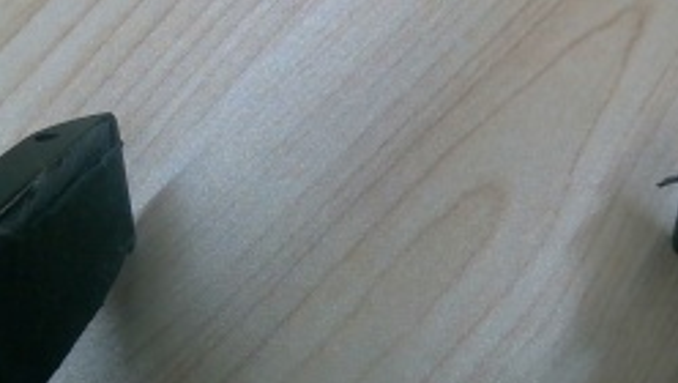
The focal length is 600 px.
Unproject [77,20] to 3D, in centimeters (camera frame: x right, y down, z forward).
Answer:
(-5.0, -3.3, 11.4)

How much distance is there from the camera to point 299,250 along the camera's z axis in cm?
9.8

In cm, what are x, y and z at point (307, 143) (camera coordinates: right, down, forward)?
(-0.5, -0.8, 10.4)

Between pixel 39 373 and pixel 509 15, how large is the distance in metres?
0.096

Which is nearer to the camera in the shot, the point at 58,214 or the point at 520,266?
the point at 58,214

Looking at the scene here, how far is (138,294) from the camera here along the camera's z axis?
96 millimetres

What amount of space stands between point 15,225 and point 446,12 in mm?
83

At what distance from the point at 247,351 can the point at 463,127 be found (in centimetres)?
5.2

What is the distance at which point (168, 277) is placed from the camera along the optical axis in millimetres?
97

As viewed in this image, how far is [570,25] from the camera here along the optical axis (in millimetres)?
111

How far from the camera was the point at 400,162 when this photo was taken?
0.335 ft

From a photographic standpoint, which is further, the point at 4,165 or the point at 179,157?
the point at 179,157

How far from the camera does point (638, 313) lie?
9.2 cm

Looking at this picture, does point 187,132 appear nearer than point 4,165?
No

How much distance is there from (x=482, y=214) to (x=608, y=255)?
0.021 m

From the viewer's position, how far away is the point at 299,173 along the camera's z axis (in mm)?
102

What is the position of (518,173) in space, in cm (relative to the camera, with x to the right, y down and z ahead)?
(3.1, -0.3, 10.1)

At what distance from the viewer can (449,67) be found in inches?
4.26

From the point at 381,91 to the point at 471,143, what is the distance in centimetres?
1.9

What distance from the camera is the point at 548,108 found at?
0.344 feet

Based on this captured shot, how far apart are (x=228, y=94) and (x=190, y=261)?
31 millimetres
